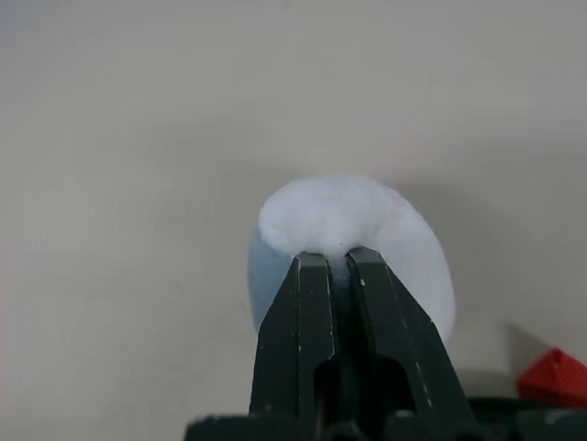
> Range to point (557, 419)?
Its depth is about 4.9 centimetres.
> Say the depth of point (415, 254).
It's 11.4 centimetres away.
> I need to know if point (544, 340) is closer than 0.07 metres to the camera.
no
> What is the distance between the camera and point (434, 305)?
Approximately 11.5 centimetres.
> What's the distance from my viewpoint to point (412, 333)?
Depth: 6.4 centimetres.
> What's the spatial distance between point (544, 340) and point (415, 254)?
Around 8.7 centimetres, point to point.
